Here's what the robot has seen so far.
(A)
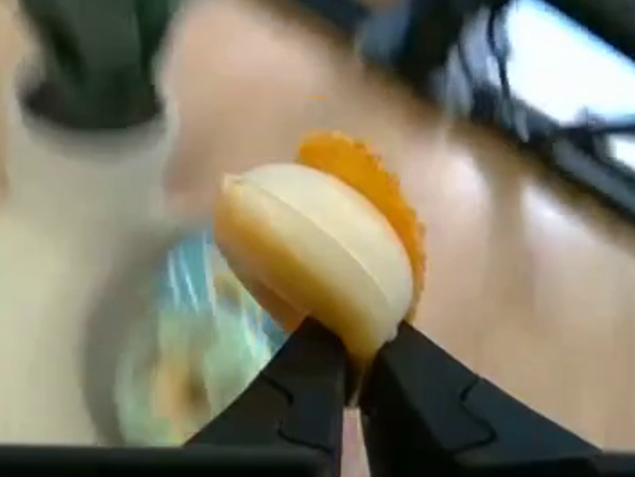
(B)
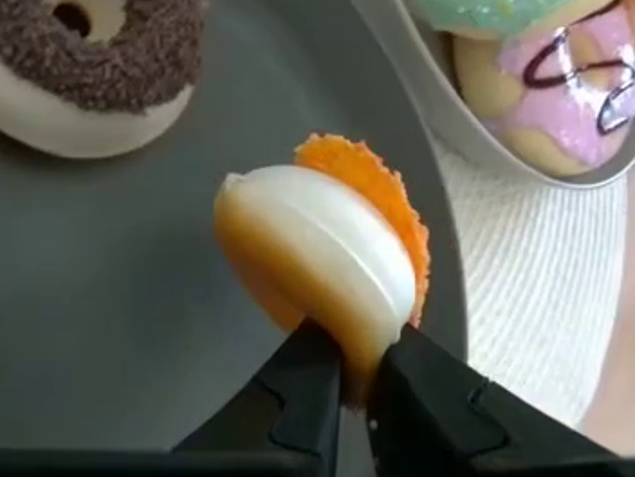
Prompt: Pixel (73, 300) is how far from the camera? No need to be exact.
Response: 12 centimeters

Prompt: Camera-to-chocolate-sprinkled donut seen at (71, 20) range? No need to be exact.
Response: 11 centimeters

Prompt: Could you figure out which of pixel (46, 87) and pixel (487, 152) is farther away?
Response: pixel (487, 152)

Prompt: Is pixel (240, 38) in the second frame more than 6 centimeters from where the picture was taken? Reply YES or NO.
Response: YES

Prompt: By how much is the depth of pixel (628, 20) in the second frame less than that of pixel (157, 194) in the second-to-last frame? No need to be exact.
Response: 14 centimeters

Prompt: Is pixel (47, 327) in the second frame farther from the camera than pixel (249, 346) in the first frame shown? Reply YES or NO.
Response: NO

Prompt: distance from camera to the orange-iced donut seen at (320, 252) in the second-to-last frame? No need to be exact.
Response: 9 centimeters

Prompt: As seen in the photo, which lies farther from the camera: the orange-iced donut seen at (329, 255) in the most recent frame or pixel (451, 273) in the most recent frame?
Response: pixel (451, 273) in the most recent frame

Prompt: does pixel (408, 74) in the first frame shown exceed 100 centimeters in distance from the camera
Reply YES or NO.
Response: NO

